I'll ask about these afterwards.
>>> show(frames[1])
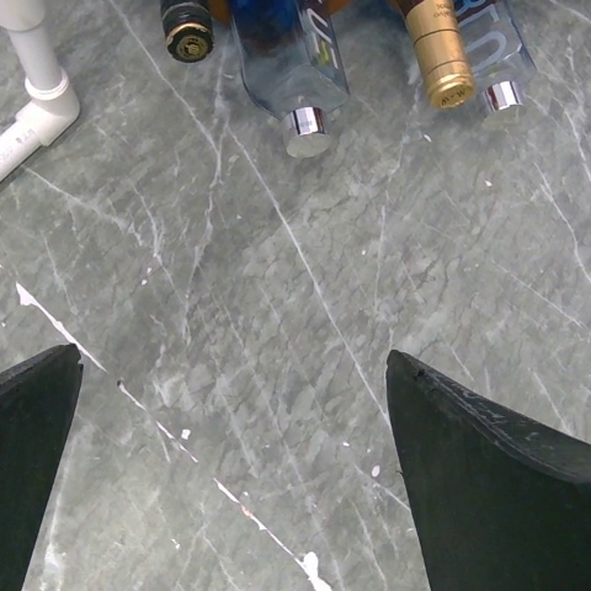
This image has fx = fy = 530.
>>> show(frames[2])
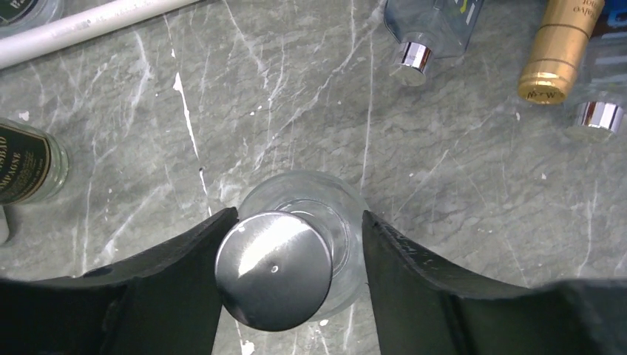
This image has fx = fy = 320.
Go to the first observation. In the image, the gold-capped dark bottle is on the left.
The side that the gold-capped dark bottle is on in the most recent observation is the right.
